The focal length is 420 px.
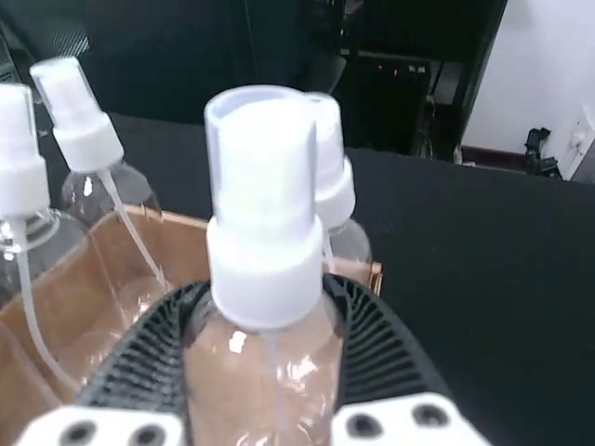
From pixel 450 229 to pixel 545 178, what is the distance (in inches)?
4.11

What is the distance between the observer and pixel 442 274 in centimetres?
26.8

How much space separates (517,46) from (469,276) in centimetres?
126.5

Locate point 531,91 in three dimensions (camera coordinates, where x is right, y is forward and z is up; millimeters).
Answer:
(738, 1307, 393)

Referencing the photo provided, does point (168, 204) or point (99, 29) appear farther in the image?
point (99, 29)

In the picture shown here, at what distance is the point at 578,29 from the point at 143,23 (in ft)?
3.878

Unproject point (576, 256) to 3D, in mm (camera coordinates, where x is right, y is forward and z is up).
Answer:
(187, 278, -25)

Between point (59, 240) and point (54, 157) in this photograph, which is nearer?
point (59, 240)

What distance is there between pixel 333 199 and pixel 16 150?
10.5 centimetres

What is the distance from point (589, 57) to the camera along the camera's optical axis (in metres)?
1.168

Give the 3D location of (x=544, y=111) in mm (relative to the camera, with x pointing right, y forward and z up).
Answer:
(787, 1322, 334)

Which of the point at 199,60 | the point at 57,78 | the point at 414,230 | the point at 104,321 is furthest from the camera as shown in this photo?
the point at 199,60

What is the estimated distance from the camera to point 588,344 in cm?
23.1

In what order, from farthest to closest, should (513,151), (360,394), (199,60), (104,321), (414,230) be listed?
(513,151), (199,60), (414,230), (104,321), (360,394)

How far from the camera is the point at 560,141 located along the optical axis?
4.173 ft

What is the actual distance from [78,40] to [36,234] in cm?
56.2

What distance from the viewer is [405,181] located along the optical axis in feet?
1.108

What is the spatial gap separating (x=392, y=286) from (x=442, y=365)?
0.055 m

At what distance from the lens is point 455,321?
9.52 inches

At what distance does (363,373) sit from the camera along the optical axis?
90 mm

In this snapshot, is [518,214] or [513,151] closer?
[518,214]

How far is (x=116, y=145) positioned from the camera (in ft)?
0.598

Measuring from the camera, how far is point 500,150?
145.4 cm
